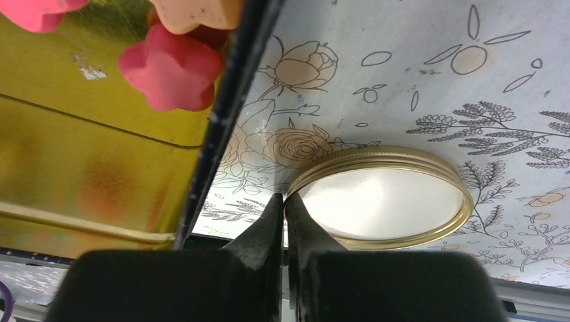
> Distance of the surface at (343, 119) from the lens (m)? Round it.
approximately 0.10 m
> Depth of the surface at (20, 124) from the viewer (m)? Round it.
approximately 0.10 m
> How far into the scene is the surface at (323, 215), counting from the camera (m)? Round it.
approximately 0.16 m
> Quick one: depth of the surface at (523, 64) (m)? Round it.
approximately 0.08 m
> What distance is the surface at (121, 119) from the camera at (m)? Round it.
approximately 0.10 m
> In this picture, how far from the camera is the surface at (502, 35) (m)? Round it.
approximately 0.07 m
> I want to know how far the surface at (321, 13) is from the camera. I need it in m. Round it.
approximately 0.07 m
